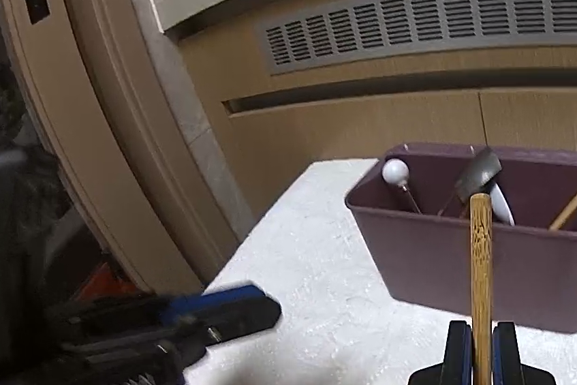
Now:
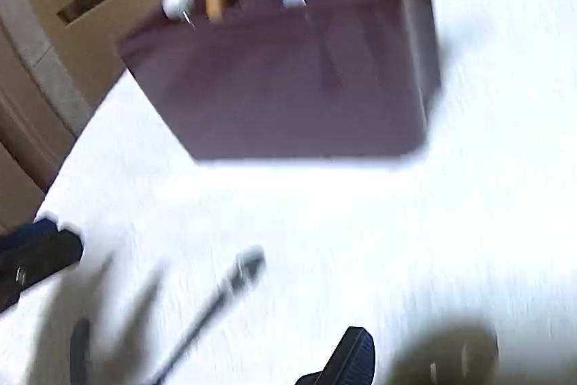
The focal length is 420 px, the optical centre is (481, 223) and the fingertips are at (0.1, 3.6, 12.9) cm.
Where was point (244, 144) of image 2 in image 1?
[441, 299]
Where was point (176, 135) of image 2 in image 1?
[381, 277]
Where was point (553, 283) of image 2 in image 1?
out of view
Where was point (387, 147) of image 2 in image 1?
[563, 327]
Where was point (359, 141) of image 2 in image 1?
[541, 319]
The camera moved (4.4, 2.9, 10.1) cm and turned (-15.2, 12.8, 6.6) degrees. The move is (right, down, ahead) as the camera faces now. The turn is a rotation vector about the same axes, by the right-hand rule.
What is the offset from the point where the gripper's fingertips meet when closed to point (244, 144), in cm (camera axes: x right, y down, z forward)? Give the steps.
Same point in image 1: (441, 299)
Lens distortion: too large to triangulate
Depth ≈ 21.7 cm
Right of the camera ≈ -14.0 cm
Down from the camera ≈ -4.7 cm
From the fingertips = (right, down, depth) - fingertips = (-14.0, -4.7, 21.7) - (0.1, 3.6, 12.9) = (-14.1, -8.3, 8.8) cm
Between the fingers? no
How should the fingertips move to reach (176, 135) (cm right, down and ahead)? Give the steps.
Same point in image 1: (381, 277)
Lens distortion: too large to triangulate
Depth ≈ 21.6 cm
Right of the camera ≈ -19.9 cm
Down from the camera ≈ -5.8 cm
From the fingertips = (right, down, depth) - fingertips = (-19.9, -5.8, 21.6) - (0.1, 3.6, 12.9) = (-20.0, -9.4, 8.7) cm
Between the fingers? no
